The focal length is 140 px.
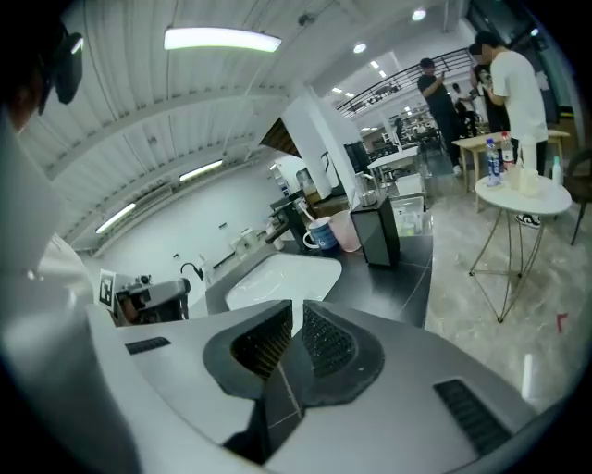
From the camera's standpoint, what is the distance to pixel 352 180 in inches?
92.09

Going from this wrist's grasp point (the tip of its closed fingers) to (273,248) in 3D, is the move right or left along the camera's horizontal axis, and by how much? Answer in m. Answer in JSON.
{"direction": "left", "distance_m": 0.124}

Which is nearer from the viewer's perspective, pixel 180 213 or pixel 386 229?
pixel 386 229

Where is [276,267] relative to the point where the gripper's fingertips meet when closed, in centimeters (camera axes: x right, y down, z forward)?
(-7.9, 8.3, 42.3)

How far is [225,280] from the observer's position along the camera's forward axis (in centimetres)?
64.4

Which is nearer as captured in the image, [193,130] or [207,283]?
[207,283]

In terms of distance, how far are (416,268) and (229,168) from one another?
5.04 meters

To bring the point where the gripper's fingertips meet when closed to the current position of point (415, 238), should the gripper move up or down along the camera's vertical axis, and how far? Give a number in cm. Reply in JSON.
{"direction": "up", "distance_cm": 3.8}

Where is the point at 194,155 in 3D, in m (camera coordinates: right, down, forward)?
(-2.391, -1.758, 2.552)

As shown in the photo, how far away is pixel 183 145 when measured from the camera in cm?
207.6

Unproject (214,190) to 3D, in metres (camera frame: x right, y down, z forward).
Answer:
(-2.709, -1.349, 4.003)

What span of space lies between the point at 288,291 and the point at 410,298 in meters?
0.28

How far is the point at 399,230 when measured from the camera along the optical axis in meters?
1.36

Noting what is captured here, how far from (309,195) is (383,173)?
5.899 ft

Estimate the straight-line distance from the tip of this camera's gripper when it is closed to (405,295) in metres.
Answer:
0.20

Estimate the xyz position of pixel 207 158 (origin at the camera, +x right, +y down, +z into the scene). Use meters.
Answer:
(-2.268, -1.837, 2.901)

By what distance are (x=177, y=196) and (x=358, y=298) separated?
484.0 cm

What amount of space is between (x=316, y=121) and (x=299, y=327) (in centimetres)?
281.4

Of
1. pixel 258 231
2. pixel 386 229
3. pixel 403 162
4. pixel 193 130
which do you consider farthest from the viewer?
pixel 258 231

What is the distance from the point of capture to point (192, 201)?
3675mm

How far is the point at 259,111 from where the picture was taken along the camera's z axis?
2.44 meters

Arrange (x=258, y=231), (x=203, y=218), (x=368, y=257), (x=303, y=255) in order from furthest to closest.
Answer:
(x=258, y=231), (x=203, y=218), (x=303, y=255), (x=368, y=257)

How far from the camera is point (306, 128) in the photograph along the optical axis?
2691mm

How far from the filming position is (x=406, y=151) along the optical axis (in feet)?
4.71

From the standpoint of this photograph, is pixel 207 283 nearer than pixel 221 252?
Yes

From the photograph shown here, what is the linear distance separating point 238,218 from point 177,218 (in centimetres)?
192.4

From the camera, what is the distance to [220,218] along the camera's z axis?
4135 millimetres
